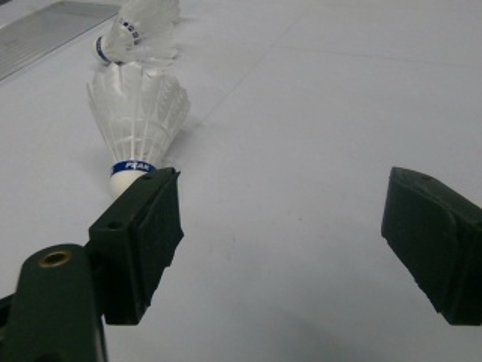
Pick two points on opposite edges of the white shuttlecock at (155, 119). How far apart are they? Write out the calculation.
True size ~ 5.3 cm
Edge pixels: (102, 133), (187, 112)
Apparent size = sqrt((187 - 102)**2 + (133 - 112)**2) = 88 px
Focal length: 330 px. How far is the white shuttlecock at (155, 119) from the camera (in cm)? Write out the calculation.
Distance from the camera = focal length * true size / apparent size = 330 * 5.3 / 88 = 19.9 cm
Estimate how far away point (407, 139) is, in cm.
19.9
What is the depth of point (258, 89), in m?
0.257
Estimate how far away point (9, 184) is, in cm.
21.7
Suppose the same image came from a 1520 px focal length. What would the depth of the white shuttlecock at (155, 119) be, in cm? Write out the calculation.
Distance from the camera = focal length * true size / apparent size = 1520 * 5.3 / 88 = 91.5 cm
